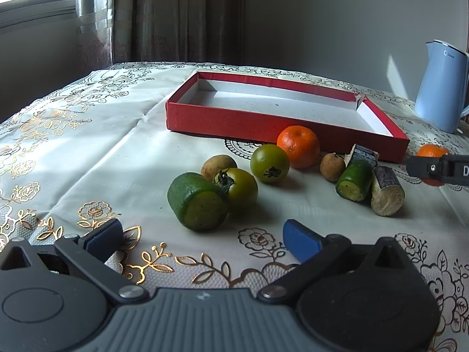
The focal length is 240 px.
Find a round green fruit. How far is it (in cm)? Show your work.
Pixel: (268, 163)
Edge pixels: (252, 155), (287, 172)
Size in the image = √((287 - 252)² + (172 - 155)²) = 39 px
Real size ≈ 3.3 cm
Depth = focal length · real size / size in the image = 240 · 3.3 / 39 = 20.3 cm
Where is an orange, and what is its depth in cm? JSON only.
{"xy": [299, 141], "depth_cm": 21.7}
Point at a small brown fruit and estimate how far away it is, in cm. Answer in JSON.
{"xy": [332, 163], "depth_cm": 20.3}
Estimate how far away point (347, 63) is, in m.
0.97
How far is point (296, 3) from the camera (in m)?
0.99
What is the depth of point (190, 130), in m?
0.27
